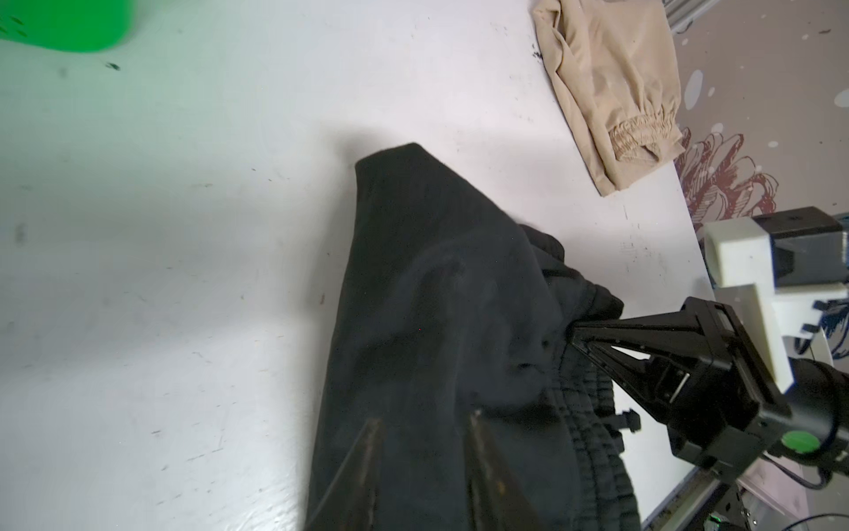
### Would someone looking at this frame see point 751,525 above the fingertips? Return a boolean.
False.

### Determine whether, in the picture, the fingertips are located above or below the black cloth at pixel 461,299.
The fingertips appear below the black cloth at pixel 461,299 in the picture.

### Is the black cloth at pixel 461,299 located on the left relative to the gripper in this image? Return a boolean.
False

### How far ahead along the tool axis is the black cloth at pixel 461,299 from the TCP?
That'd be 10.1 cm.

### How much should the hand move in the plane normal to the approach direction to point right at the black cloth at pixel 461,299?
It's 2.7 cm to the right and 2.2 cm down in the gripper's frame.

